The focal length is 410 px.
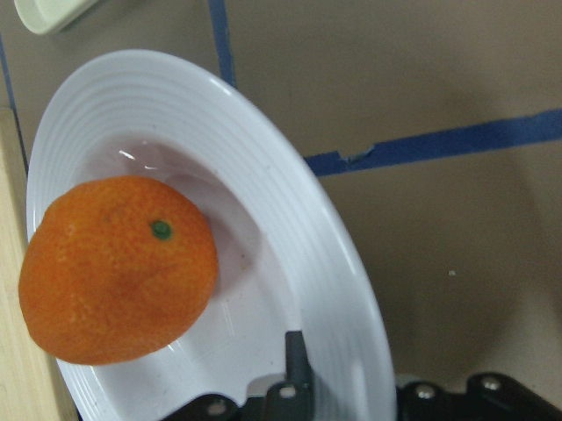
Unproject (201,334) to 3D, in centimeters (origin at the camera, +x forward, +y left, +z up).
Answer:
(19.9, 4.0, -6.1)

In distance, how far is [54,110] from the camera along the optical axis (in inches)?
7.07

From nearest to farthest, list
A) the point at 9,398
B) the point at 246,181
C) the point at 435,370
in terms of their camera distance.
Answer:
the point at 246,181
the point at 435,370
the point at 9,398

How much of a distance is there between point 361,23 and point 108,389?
0.223 m

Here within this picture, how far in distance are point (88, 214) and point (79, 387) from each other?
14.4 cm

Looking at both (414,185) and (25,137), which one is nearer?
(414,185)

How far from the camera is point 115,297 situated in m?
0.133

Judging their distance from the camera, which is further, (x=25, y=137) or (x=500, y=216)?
(x=25, y=137)

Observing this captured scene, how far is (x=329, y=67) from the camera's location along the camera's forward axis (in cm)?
17.3

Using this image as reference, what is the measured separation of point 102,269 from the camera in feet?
0.434

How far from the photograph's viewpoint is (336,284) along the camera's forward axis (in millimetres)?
109

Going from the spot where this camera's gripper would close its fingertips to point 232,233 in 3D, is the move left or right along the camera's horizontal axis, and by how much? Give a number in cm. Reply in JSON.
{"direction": "left", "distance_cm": 3.3}

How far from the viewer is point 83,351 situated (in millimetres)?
138

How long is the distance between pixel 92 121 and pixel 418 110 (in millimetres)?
131

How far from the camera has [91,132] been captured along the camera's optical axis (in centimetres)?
17.2

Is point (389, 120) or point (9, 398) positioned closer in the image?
point (389, 120)

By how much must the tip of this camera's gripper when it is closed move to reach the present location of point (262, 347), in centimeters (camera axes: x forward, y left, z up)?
(1.4, 2.0, -0.1)

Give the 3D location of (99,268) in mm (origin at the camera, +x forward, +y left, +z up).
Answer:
(132, 59, -19)

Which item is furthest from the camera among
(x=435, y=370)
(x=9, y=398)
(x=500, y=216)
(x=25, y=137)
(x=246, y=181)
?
(x=9, y=398)

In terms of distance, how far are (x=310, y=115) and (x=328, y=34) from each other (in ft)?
0.111

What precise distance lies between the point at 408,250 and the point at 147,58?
4.76 inches

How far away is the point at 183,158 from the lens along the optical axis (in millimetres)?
147

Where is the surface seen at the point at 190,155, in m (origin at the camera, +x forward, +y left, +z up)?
(0.138, 0.031, 0.019)

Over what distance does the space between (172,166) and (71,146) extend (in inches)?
2.22

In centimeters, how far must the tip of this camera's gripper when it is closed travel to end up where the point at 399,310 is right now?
4.1

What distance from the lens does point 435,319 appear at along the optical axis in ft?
0.533

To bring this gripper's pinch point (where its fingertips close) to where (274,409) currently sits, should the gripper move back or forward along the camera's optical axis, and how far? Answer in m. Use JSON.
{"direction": "back", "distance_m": 0.055}
